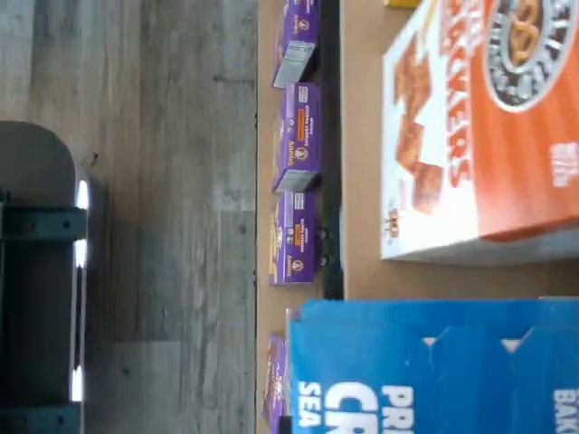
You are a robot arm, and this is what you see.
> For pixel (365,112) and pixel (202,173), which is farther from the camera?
Pixel (202,173).
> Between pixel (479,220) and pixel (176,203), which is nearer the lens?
Pixel (479,220).
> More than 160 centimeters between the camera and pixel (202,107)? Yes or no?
No.
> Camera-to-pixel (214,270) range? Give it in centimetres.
About 103.9 centimeters.
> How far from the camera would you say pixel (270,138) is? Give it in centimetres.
About 102.6 centimeters.
